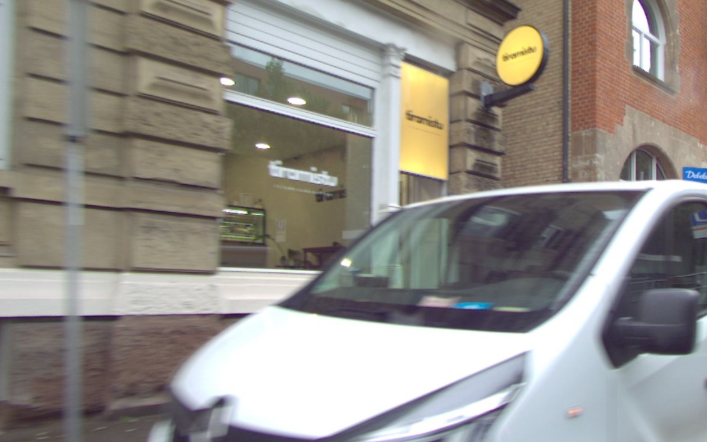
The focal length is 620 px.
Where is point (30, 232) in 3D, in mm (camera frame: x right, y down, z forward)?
(-2514, 109, 5189)

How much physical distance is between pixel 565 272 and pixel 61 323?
4.34 meters

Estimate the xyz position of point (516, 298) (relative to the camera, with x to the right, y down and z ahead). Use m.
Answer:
(0.63, 0.29, 2.31)

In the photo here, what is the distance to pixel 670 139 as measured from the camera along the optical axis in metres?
13.1

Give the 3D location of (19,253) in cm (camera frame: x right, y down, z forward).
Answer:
(-258, 27, 514)

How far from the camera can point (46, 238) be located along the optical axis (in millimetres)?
5249

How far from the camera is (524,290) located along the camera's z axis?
2.26m

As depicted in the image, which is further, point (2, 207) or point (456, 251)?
point (2, 207)

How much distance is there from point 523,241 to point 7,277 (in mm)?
3941

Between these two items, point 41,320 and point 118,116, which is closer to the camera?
point 41,320

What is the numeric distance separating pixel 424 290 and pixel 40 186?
12.2 feet

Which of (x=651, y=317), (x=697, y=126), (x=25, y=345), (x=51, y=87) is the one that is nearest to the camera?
(x=651, y=317)

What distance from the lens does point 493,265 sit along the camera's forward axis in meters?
4.22

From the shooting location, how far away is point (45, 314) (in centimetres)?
518

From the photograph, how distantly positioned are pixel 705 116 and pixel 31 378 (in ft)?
48.8

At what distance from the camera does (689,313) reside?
275 cm

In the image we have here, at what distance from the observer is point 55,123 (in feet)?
17.8

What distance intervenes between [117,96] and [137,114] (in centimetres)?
24

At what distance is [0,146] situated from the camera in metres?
5.44

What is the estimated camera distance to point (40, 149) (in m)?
5.31

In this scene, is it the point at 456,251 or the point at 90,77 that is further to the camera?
the point at 456,251

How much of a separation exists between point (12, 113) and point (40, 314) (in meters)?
1.56

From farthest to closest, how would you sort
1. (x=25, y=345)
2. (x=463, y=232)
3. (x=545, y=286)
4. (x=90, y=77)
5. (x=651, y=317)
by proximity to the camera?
(x=25, y=345), (x=463, y=232), (x=90, y=77), (x=651, y=317), (x=545, y=286)
